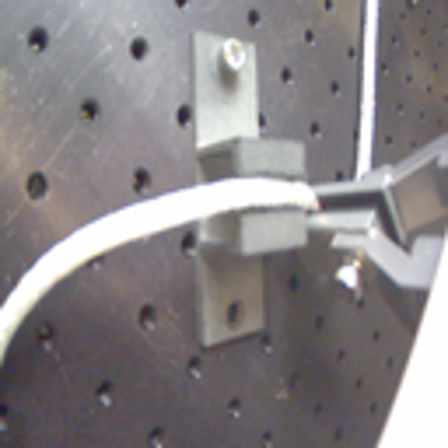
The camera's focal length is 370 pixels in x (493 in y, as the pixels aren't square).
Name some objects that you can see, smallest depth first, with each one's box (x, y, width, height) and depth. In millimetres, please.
gray metal bracket: [192, 32, 116, 314]; 113 mm
silver screw: [220, 38, 25, 36]; 133 mm

